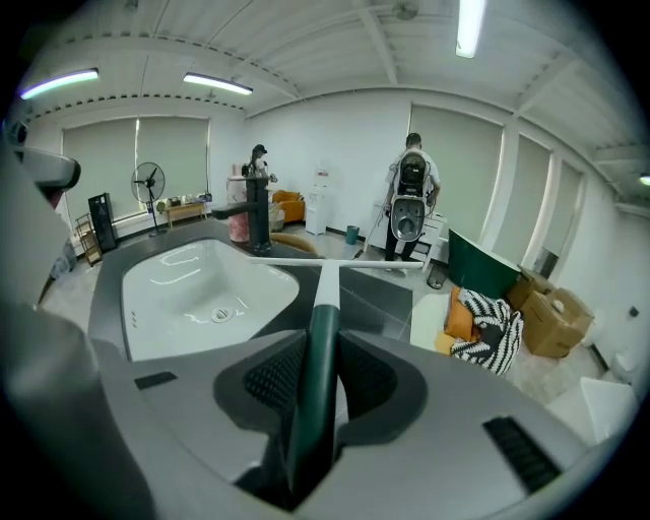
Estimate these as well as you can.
- Estimate how far from the lens point [310, 164] is.
(1) 279 centimetres
(2) 130 centimetres
- (1) 279 centimetres
- Is point [295, 205] nearer the camera than point [443, 193], or is it the reverse?
(1) point [443, 193]
(2) point [295, 205]
- (1) point [443, 193]
- Between point [314, 159] and point [264, 181], which is further from where the shot was taken?
(1) point [264, 181]
(2) point [314, 159]
- (2) point [314, 159]
- Give the depth of point [281, 185] relative to the camera.
(1) 1453 centimetres
(2) 328 centimetres
(3) 884 centimetres
(4) 538 centimetres
- (2) 328 centimetres
- How far is point [228, 161] from me, looking through this camera?
(1) 208 centimetres
(2) 745 centimetres
(3) 487 centimetres
(4) 318 centimetres
- (4) 318 centimetres
